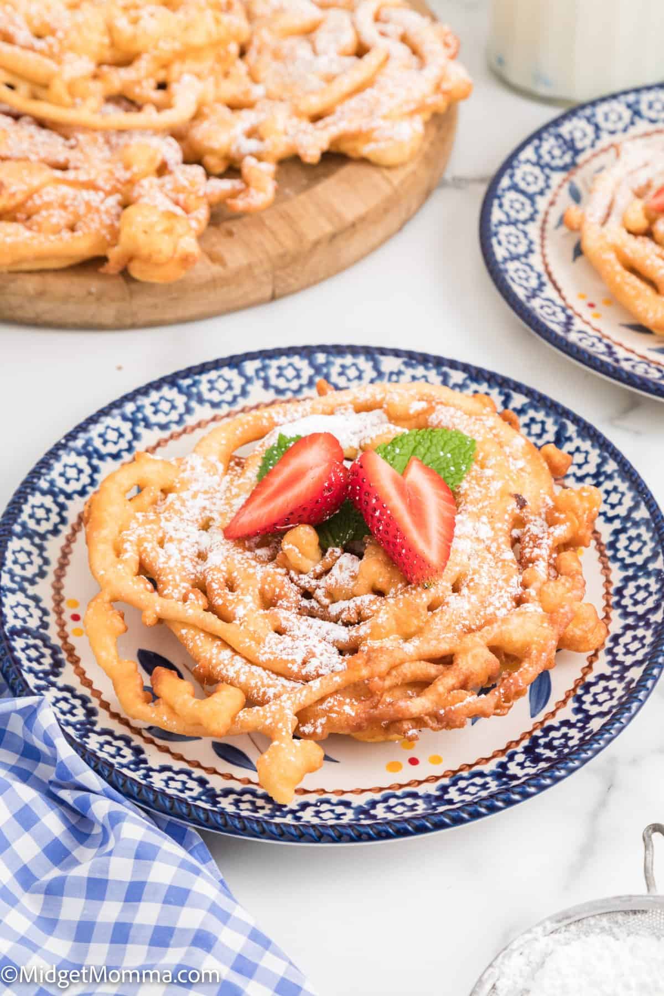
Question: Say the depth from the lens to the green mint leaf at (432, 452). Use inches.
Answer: 22.4

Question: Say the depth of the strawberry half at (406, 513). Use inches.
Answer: 20.9

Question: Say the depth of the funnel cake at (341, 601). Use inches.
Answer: 21.2

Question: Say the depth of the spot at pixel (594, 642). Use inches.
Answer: 21.0

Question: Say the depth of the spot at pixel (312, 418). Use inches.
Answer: 23.2

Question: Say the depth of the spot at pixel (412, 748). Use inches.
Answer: 20.6

